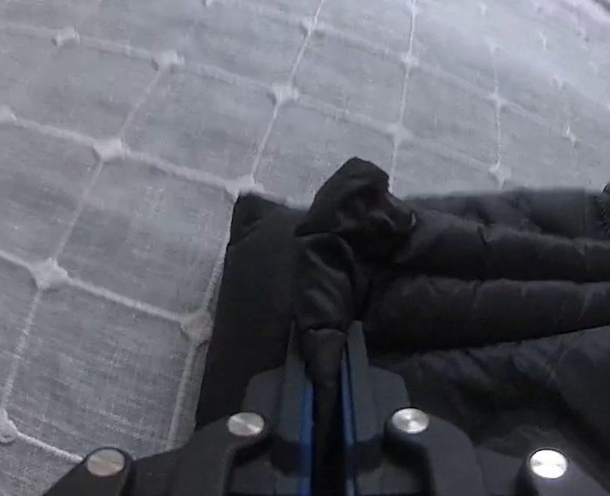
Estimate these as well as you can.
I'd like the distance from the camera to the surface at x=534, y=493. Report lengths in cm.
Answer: 6.0
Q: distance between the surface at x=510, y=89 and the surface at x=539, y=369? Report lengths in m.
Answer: 0.218
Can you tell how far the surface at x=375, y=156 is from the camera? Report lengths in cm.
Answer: 22.8
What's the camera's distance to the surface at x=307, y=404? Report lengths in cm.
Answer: 9.1
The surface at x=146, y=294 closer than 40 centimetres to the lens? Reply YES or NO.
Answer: YES
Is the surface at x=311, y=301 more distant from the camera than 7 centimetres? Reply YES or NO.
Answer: YES
